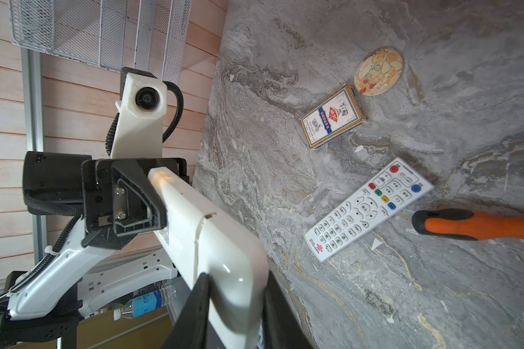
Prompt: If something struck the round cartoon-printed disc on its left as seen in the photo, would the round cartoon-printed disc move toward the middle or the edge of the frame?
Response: the edge

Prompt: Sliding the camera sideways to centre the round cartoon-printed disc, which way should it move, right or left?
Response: right

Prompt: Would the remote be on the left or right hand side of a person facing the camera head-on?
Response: left

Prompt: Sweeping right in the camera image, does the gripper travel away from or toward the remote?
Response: toward

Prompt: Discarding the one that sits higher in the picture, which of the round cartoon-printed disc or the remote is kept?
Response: the remote

